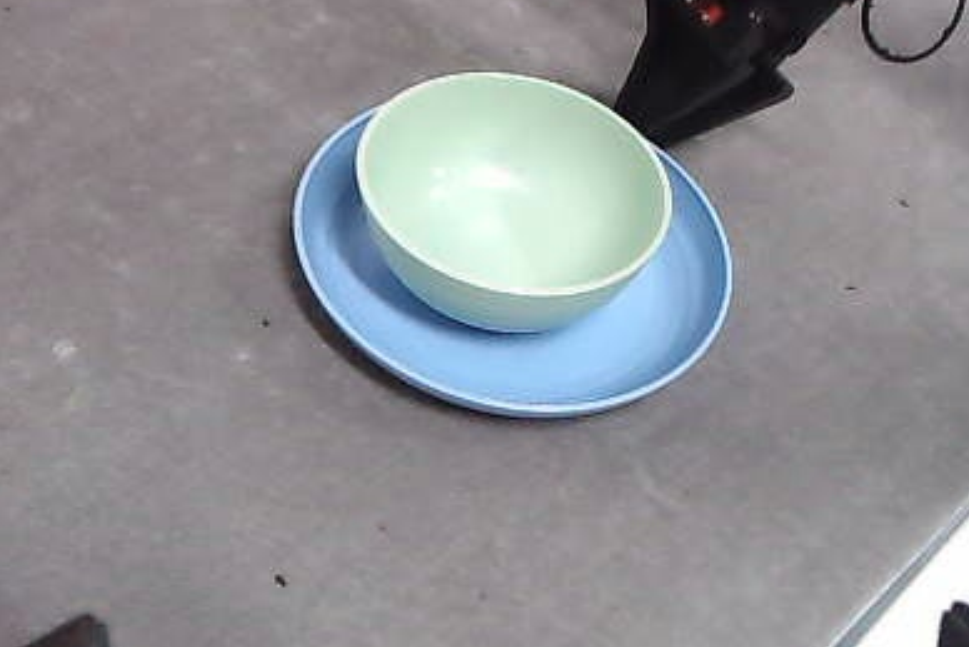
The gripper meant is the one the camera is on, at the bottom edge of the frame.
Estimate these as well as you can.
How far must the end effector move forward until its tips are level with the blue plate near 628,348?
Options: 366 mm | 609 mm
366 mm
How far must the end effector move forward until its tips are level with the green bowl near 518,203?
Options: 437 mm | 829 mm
437 mm
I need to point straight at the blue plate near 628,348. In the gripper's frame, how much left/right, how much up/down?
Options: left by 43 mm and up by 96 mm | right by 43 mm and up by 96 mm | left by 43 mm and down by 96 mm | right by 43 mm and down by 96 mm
right by 43 mm and down by 96 mm
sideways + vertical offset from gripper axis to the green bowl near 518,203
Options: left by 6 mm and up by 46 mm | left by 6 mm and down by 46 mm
left by 6 mm and down by 46 mm
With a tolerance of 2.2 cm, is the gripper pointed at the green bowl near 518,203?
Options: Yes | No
No
